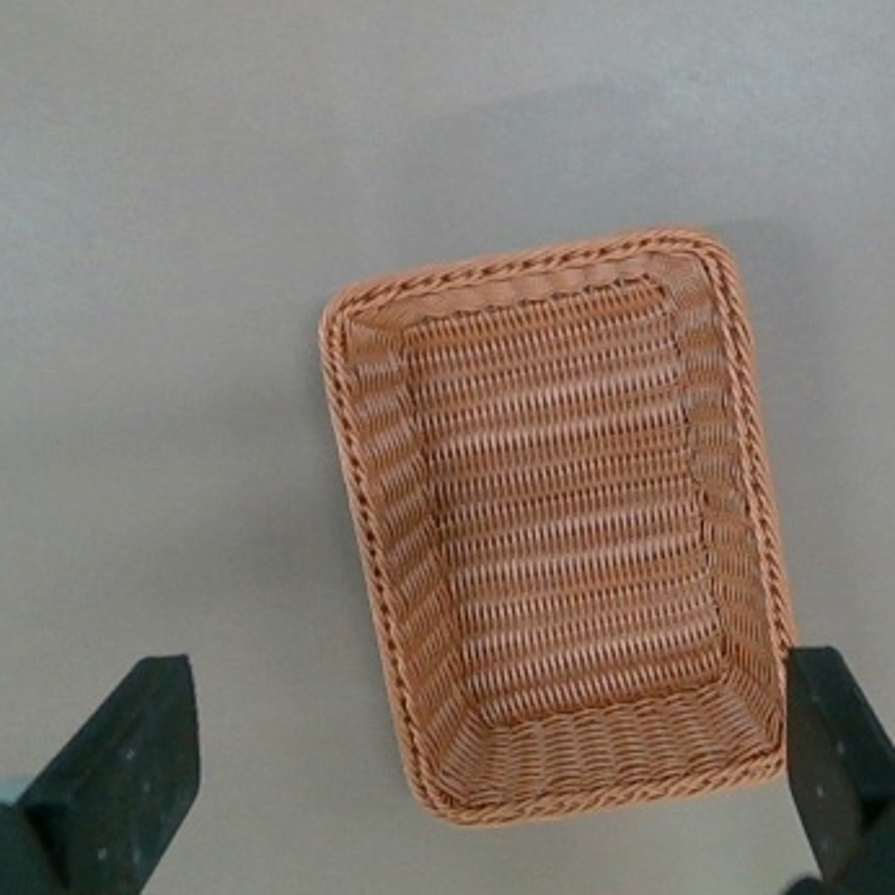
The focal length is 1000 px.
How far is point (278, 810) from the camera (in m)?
0.671
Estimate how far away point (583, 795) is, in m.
0.587
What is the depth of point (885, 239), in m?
0.615
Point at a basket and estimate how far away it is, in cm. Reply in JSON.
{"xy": [544, 409], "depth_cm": 63.1}
